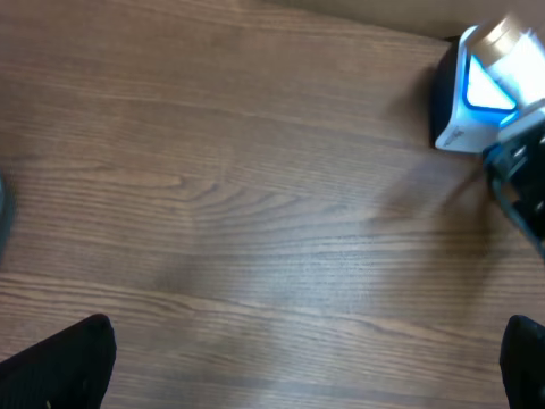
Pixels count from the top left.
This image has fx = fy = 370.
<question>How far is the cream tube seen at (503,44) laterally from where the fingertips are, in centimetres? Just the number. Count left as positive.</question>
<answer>-17.4</answer>
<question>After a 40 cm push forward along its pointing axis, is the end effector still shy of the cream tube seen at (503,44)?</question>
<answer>no</answer>
